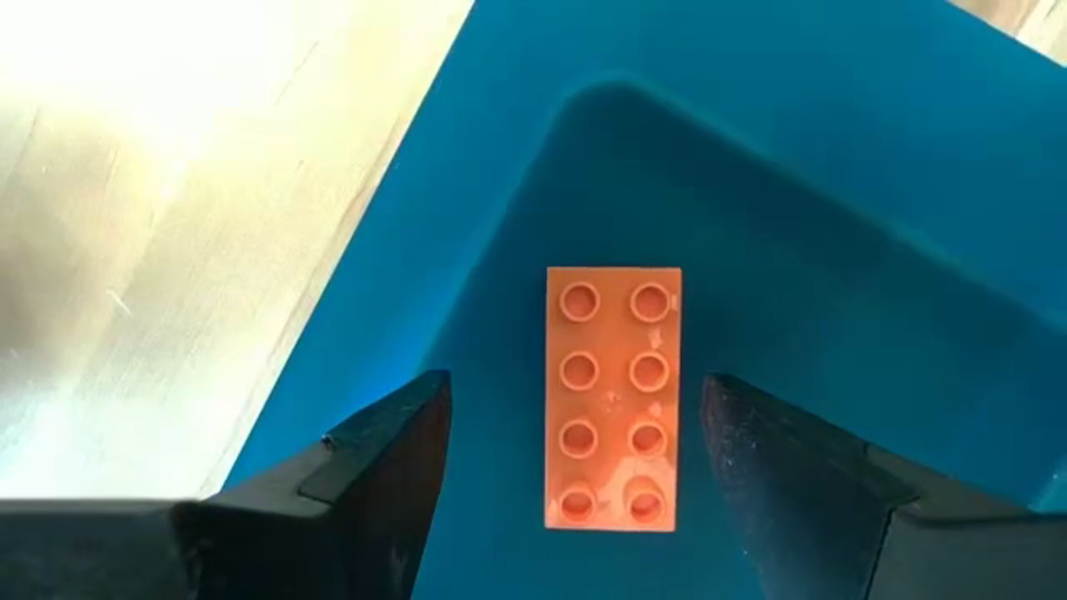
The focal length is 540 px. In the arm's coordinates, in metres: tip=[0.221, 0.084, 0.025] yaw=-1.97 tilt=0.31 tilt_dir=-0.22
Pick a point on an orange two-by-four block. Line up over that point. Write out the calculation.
Orange two-by-four block: pixel (612, 322)
Spot straight below the gripper: (585, 389)
Offset right in the image ~ 0.005 m
Offset up in the image ~ 0.015 m
Image right, in the arm's axes = (cos(yaw), sin(yaw)) = (cos(-1.97), sin(-1.97)) = (-0.389, -0.921)
Image up, in the arm's axes = (-sin(yaw), cos(yaw)) = (0.921, -0.389)
Move = offset right * image right + offset up * image up = 0.005 * (-0.389, -0.921) + 0.015 * (0.921, -0.389) = (0.012, -0.010) m
Target = tip + move = (0.221, 0.084) + (0.012, -0.010) = (0.233, 0.074) m
Length of the move = sqrt(0.012**2 + (-0.010)**2) = 0.016 m
Already lined up (within 0.02 m)? 0.016 < 0.02, so yes
